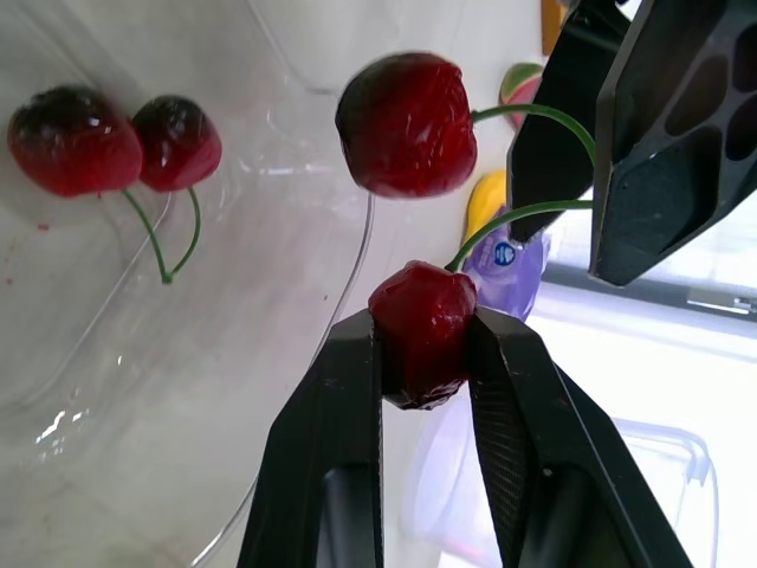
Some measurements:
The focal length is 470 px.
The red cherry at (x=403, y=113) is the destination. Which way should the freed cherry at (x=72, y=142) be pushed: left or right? Right.
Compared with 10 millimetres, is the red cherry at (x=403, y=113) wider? Yep.
